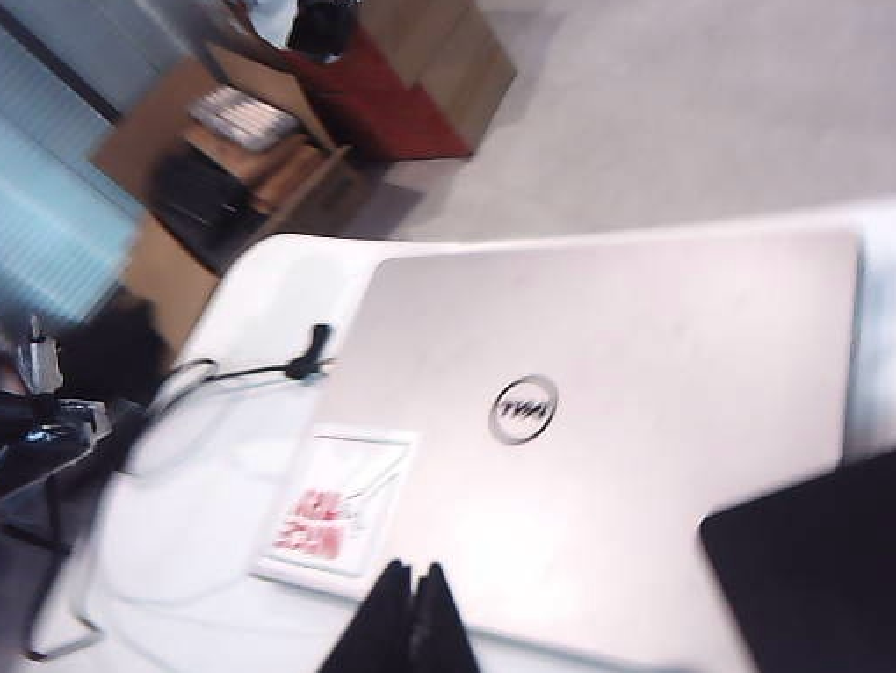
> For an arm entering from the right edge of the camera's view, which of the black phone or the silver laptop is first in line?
The black phone
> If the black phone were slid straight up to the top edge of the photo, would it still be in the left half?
No
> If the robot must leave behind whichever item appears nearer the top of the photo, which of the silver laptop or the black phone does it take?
The black phone
